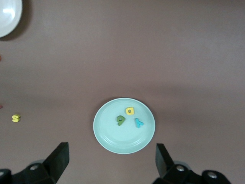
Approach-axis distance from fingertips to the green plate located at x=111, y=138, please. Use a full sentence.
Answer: The axial distance from the jaws to the green plate located at x=111, y=138 is 32.9cm.
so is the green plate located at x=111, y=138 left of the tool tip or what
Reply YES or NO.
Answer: YES.
